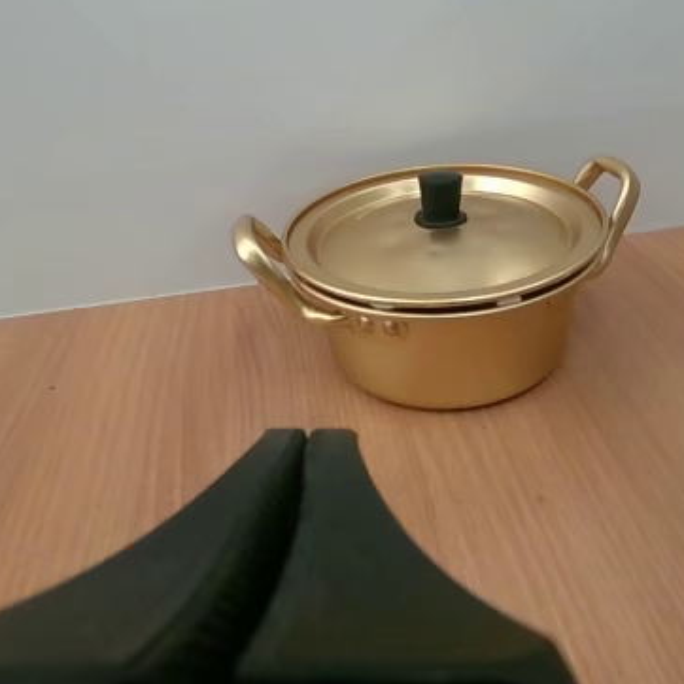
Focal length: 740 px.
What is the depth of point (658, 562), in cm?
27.9
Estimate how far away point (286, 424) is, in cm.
37.1
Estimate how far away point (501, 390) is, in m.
0.364
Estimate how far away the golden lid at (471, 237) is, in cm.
38.3
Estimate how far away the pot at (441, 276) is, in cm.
37.6
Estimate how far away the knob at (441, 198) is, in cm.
38.3
